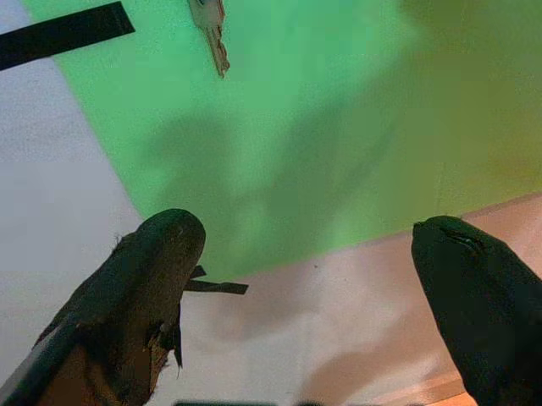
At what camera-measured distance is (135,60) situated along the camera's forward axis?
212 millimetres

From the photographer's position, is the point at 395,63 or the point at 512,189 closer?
the point at 395,63

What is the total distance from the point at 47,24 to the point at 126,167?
0.10 meters

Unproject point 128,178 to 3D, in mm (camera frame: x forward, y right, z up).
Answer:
(262, -111, 18)

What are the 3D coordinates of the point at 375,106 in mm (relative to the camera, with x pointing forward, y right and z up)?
(267, 79, 74)

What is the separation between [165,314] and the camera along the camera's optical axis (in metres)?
0.08

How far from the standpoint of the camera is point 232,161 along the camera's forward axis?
271 millimetres

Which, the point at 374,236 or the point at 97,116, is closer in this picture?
the point at 97,116

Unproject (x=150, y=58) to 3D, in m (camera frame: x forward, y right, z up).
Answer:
(0.213, -0.077, 0.089)

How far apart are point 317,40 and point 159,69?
10.4 centimetres

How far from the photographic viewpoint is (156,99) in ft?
0.75

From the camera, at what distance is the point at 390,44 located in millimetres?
238

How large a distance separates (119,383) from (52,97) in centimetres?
21.4

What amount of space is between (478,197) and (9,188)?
0.41m

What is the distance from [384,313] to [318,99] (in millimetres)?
333

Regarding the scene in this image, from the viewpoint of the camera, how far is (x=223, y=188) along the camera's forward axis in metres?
0.29

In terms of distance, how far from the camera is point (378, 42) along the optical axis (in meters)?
0.24

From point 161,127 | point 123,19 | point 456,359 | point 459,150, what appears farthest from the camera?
point 459,150

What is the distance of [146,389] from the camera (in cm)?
7.2

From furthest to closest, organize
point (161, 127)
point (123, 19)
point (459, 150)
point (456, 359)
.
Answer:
point (459, 150)
point (161, 127)
point (123, 19)
point (456, 359)

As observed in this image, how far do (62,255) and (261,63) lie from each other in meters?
0.23

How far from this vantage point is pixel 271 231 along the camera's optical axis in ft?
1.08

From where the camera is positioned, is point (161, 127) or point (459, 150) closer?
point (161, 127)
